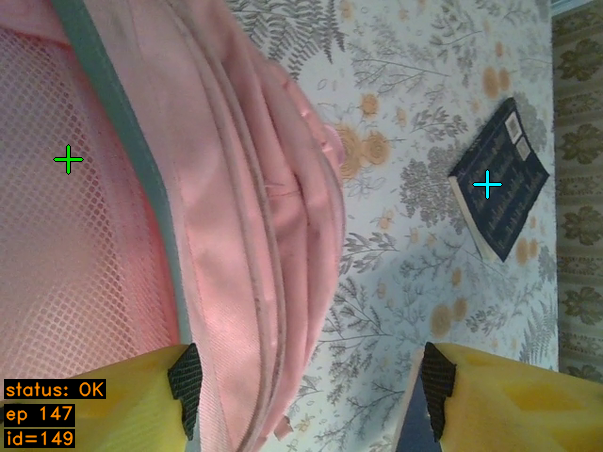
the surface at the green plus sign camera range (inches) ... 4.1
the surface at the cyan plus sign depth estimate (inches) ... 17.3
